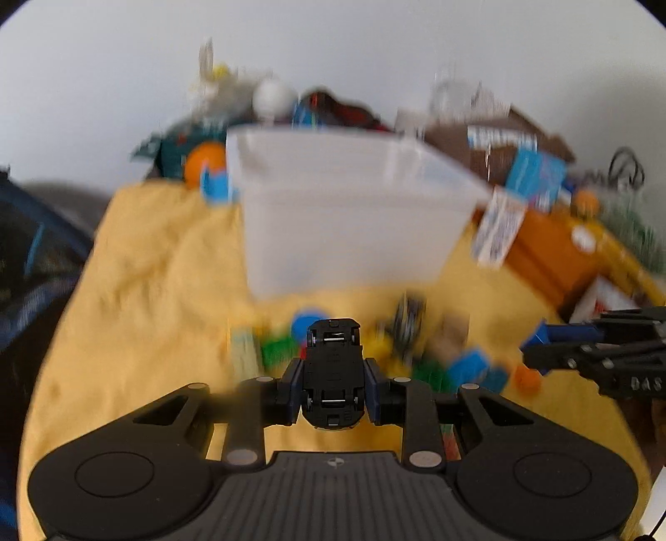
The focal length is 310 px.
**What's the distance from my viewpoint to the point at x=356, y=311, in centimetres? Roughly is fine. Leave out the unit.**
32

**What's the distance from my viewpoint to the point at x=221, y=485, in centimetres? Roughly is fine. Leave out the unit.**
5

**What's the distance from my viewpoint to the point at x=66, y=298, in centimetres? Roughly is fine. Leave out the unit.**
44

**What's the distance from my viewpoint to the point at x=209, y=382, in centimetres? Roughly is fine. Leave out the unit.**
23

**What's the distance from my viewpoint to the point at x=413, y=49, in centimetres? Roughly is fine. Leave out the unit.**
56

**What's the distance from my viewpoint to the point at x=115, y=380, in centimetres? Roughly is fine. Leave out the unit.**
20

